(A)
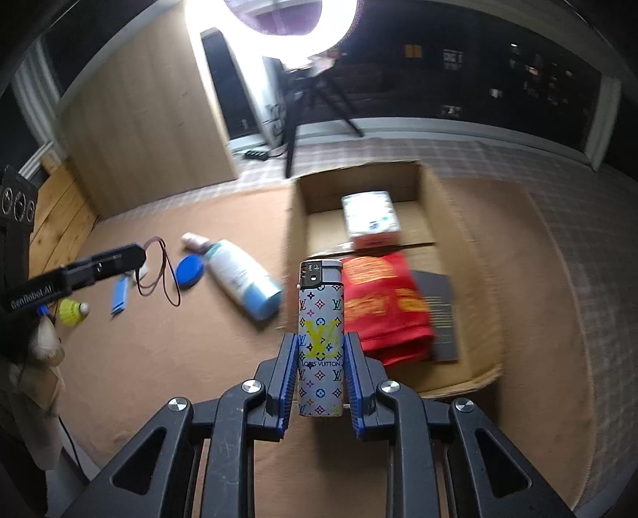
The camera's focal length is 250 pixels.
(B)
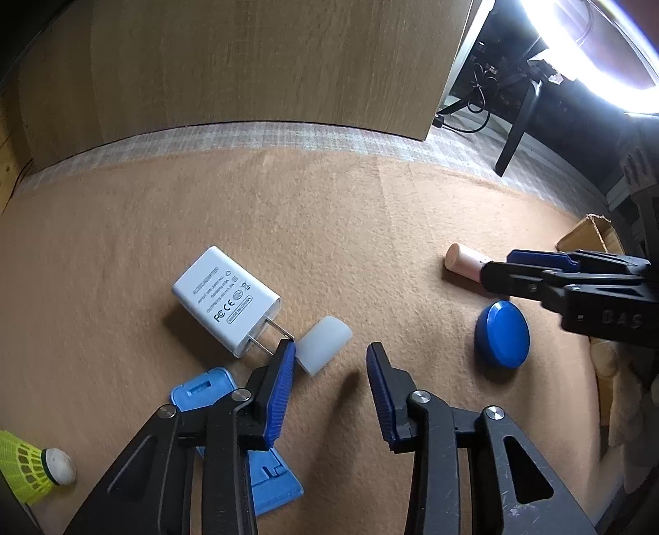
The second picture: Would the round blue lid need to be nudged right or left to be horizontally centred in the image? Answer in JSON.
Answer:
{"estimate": "left"}
